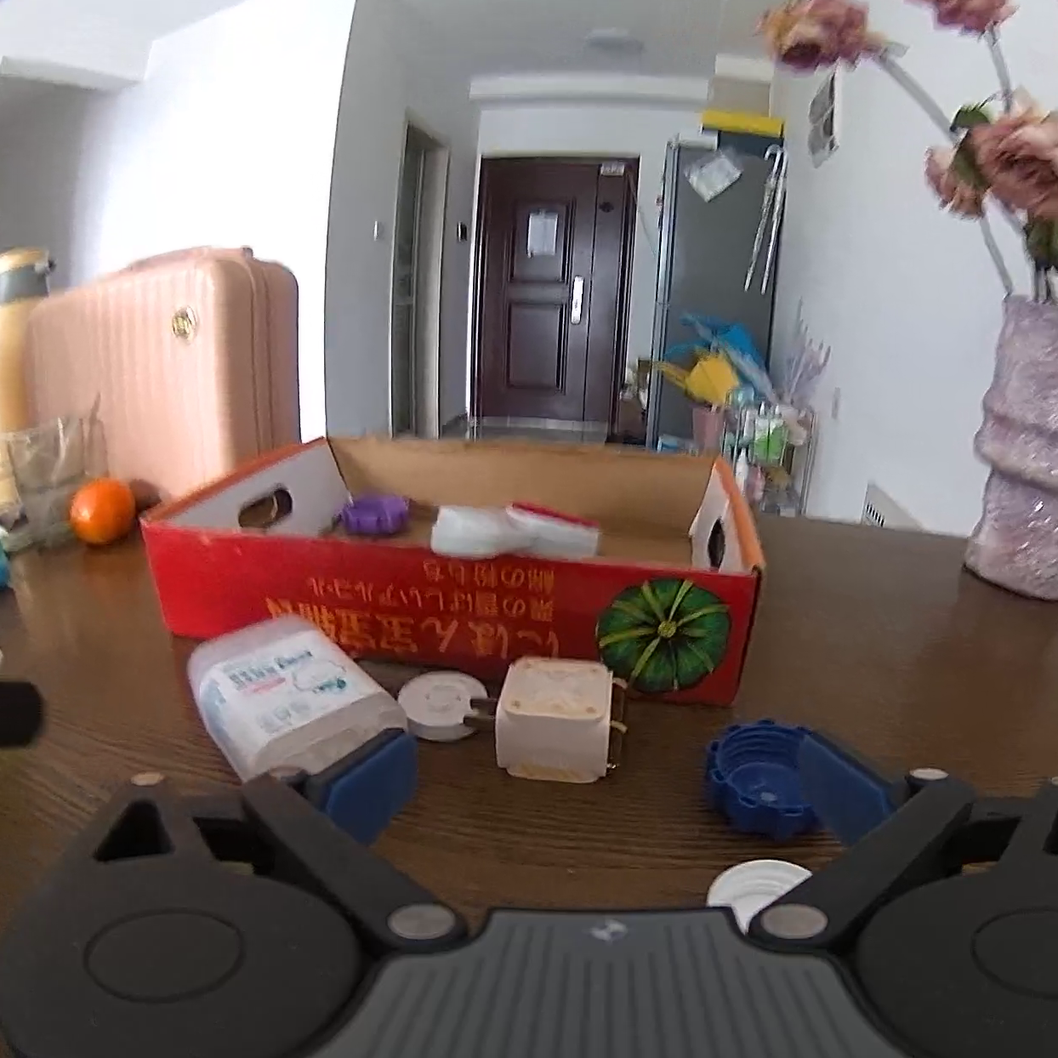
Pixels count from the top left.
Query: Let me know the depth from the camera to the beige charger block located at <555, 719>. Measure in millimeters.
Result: 230 millimeters
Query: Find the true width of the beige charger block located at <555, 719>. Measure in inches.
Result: 1.7 inches
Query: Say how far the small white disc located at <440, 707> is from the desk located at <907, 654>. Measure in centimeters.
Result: 26.9 centimeters
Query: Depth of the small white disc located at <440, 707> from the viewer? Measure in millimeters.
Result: 265 millimeters
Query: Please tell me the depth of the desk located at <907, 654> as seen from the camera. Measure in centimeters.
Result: 35.5 centimeters
